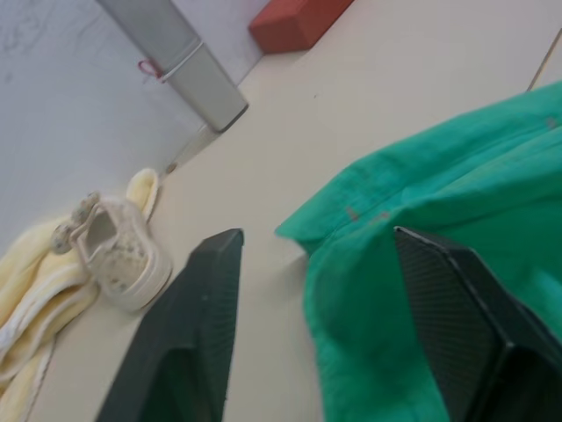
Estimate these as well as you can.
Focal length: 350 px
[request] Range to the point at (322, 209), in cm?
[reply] It's 20.8 cm away.
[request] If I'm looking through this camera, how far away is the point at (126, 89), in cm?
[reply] The point at (126, 89) sits about 48.9 cm away.
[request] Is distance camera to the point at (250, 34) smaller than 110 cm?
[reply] yep
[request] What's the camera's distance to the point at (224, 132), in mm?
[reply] 507 mm or so.
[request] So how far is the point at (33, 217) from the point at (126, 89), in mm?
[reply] 214 mm
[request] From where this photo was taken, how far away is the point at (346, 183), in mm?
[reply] The camera is 209 mm from the point at (346, 183).
